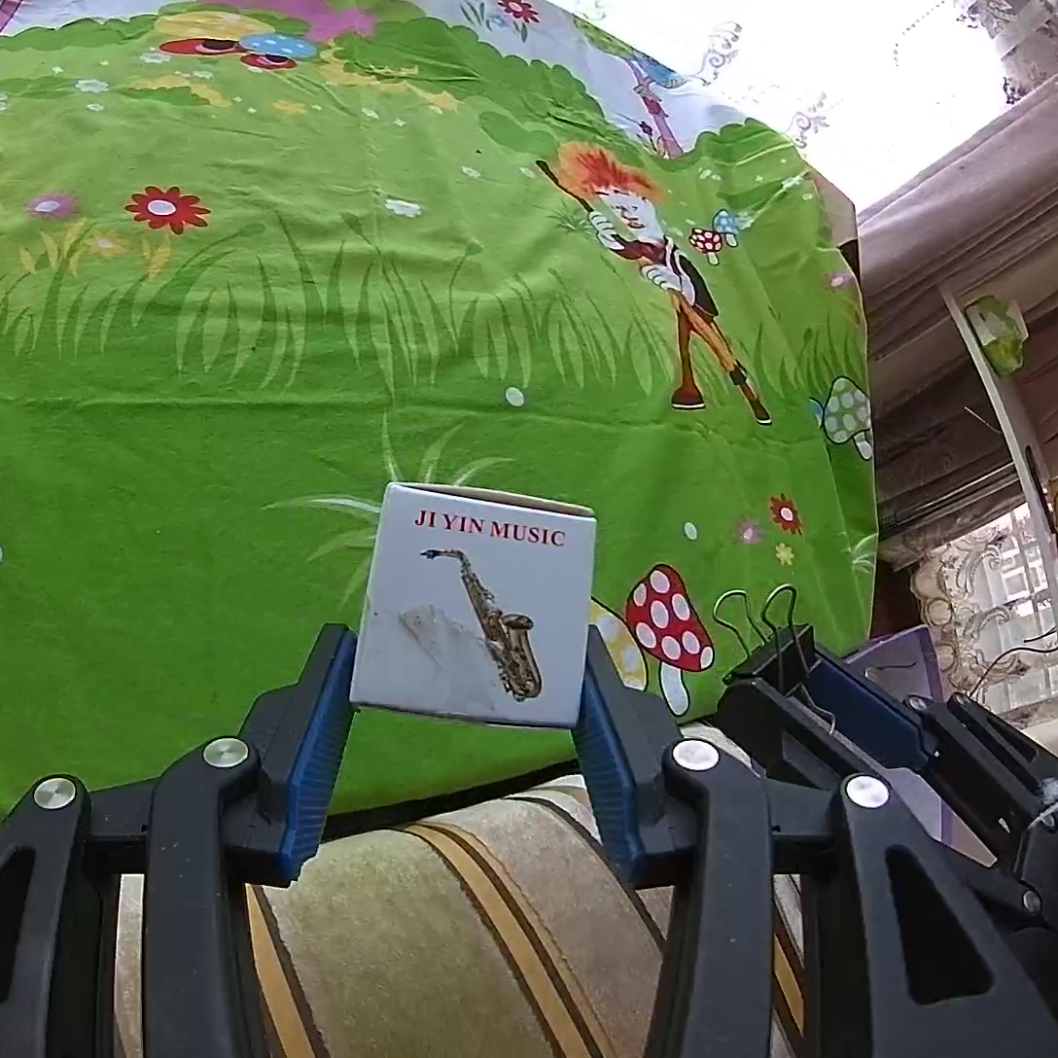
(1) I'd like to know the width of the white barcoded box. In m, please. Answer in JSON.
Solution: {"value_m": 0.039}
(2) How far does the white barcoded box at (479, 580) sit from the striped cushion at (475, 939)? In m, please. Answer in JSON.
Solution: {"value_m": 0.107}
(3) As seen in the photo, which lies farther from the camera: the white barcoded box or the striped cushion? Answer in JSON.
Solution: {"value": "striped cushion"}
